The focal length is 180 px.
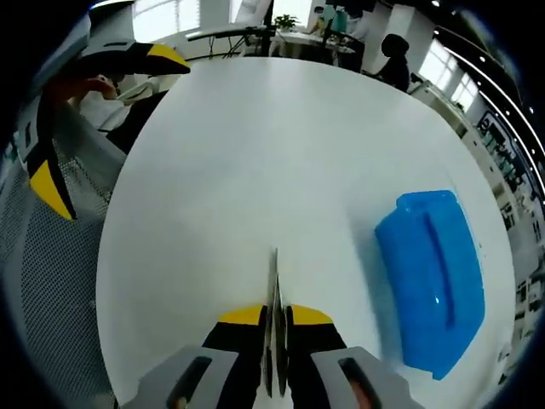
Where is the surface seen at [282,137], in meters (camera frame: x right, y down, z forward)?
(0.009, -0.096, 0.202)

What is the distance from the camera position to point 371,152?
21.4 centimetres

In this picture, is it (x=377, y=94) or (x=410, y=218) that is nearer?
(x=410, y=218)

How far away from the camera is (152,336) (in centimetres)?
9.6

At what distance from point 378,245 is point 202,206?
168 mm

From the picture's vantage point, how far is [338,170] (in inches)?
7.36

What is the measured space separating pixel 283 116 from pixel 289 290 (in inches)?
8.67

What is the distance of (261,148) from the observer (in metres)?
0.19

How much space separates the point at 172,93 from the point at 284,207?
337 millimetres

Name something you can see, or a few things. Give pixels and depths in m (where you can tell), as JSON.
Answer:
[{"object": "bare white table", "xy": [255, 154], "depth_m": 0.185}, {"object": "blue container", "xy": [430, 277]}]

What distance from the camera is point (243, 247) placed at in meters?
0.14

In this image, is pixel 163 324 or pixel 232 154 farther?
pixel 232 154

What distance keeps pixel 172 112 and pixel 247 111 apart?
12.7cm

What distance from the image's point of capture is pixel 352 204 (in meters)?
0.17

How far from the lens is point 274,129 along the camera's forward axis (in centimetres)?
20.9

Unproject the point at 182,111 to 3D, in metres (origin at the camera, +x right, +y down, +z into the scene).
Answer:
(-0.145, -0.167, 0.220)

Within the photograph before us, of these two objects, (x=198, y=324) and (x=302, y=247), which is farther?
(x=302, y=247)

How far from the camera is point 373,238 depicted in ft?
0.51
